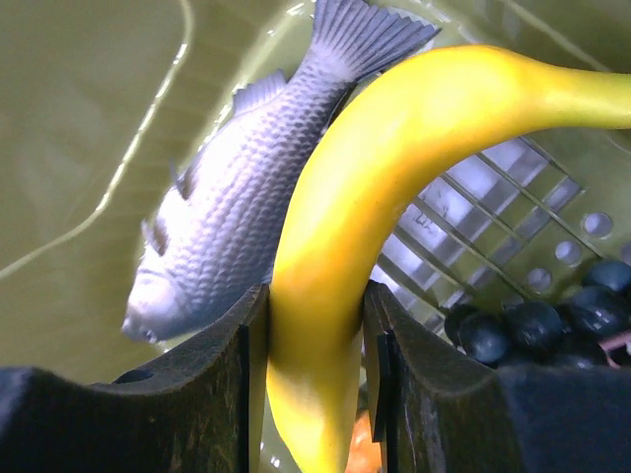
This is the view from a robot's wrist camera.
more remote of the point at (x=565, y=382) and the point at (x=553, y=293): the point at (x=553, y=293)
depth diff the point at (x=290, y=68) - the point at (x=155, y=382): 13 centimeters
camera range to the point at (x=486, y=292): 19 centimeters
